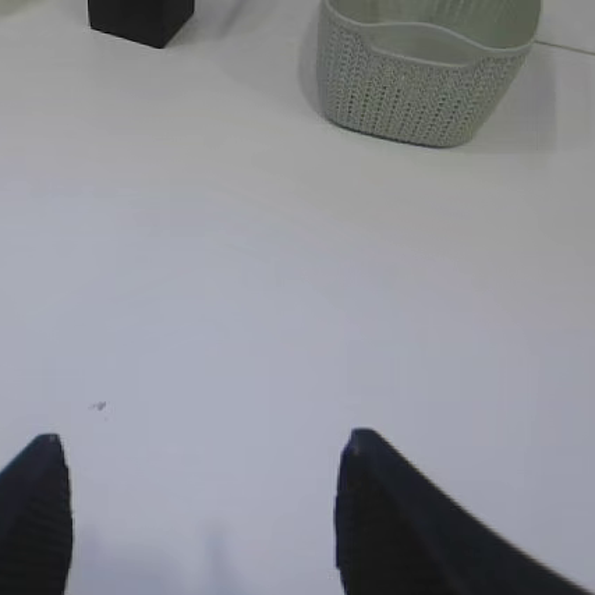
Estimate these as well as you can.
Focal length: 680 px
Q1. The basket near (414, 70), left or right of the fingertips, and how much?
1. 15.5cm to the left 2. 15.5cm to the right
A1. 2.

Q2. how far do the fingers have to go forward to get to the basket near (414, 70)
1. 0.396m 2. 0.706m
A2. 1.

